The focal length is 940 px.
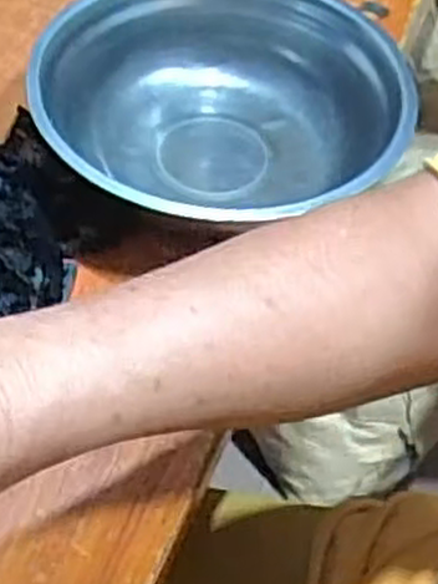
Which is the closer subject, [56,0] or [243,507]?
[243,507]

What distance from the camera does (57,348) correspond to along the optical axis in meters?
0.287

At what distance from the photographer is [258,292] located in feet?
1.057

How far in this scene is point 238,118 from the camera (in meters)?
0.581

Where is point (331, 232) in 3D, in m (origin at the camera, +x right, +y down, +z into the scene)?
(0.040, -0.021, 0.341)

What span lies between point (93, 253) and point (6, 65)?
0.172 m

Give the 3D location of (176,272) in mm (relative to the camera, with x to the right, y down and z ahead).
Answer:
(-15, -7, 326)

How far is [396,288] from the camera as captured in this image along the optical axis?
0.337 metres

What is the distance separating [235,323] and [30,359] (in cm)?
7.1

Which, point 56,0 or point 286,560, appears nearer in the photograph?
point 286,560

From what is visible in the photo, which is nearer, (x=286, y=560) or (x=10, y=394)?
(x=10, y=394)

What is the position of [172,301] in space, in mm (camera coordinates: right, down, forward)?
(-15, 3, 310)

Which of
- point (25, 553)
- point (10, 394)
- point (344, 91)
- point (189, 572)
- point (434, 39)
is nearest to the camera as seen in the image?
point (10, 394)

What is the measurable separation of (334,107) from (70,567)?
304 mm

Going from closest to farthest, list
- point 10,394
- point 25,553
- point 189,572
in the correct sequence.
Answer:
point 10,394 → point 25,553 → point 189,572

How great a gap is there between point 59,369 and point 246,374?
68 millimetres

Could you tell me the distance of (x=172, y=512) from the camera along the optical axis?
0.417 metres

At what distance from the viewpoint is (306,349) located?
0.326m

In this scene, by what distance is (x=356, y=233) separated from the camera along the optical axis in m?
0.342

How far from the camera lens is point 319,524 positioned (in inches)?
20.20

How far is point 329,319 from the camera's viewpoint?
12.91 inches

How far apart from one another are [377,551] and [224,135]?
253 mm

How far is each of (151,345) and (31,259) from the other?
0.196 m
